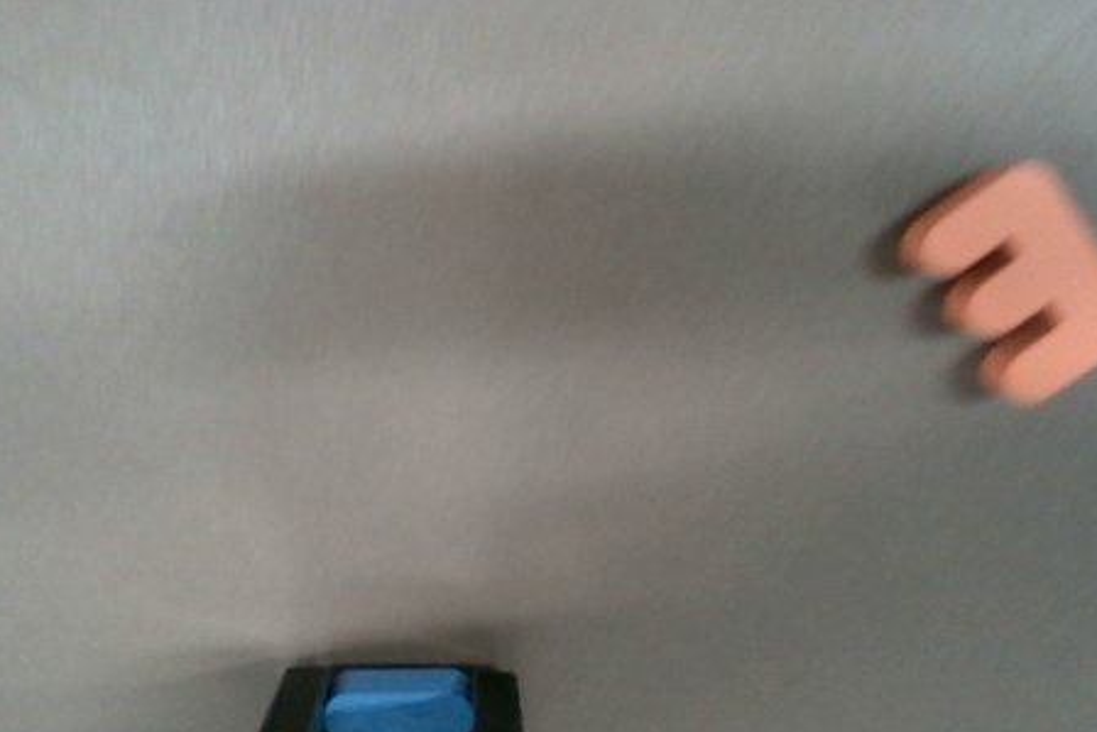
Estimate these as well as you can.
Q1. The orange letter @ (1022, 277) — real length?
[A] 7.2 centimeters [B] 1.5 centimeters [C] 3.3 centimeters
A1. C

